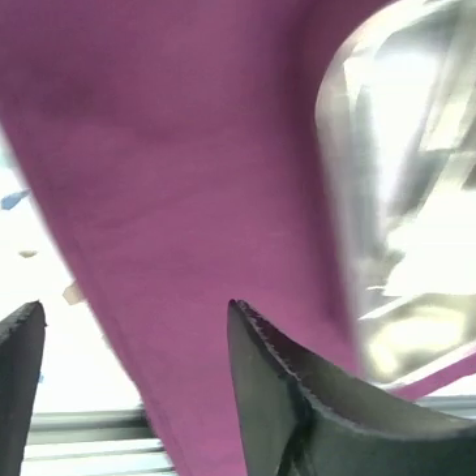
how much further does the gripper need to advance to be level with the cloth at 149,43
Round it. Use a full sentence. The gripper's remaining advance to be level with the cloth at 149,43 is 7 cm.
Would the tool's pointing direction hit within 2 cm of the cloth at 149,43? Reply YES or NO. NO.
